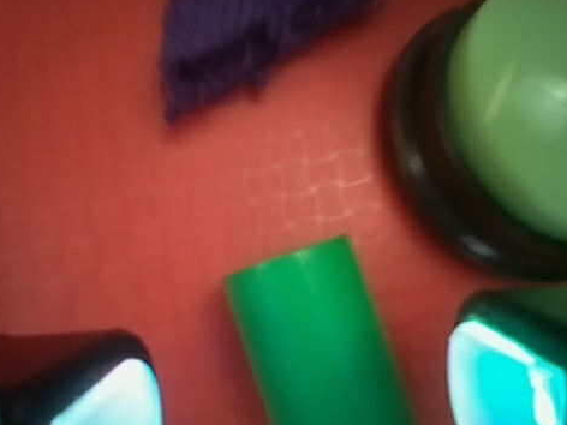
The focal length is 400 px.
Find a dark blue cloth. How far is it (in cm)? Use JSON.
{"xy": [261, 3], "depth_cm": 12.3}
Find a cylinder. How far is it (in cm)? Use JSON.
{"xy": [326, 375], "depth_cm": 9.1}
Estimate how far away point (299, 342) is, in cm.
9.2
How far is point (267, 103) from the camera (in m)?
0.12
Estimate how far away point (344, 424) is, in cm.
8.9
